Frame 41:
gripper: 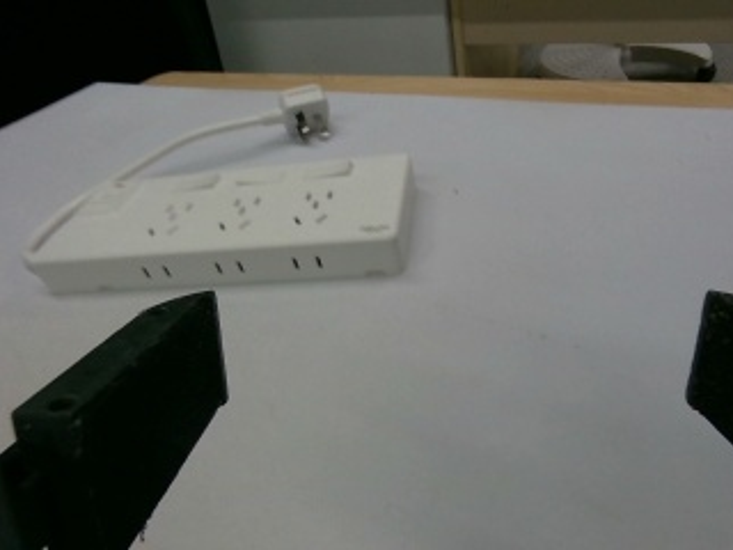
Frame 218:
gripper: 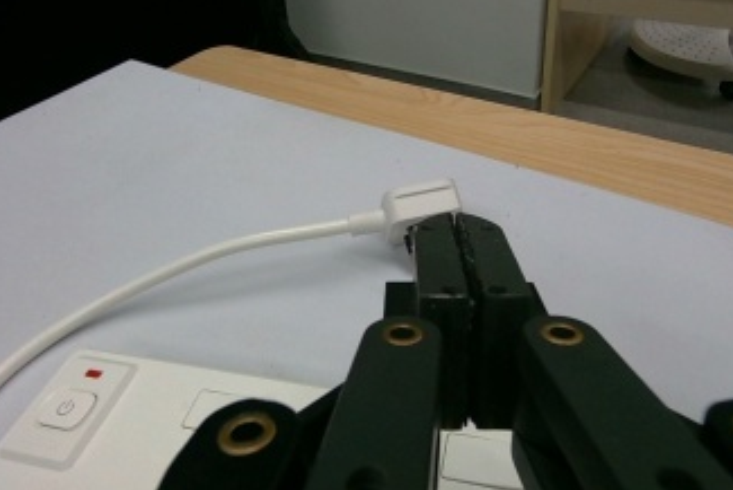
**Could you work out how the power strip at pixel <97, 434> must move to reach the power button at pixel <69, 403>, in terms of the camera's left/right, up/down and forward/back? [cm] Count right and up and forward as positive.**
-1.6, 0.7, 0.8

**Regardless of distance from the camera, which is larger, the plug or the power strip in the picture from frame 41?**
power strip

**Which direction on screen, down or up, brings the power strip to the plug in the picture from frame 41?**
up

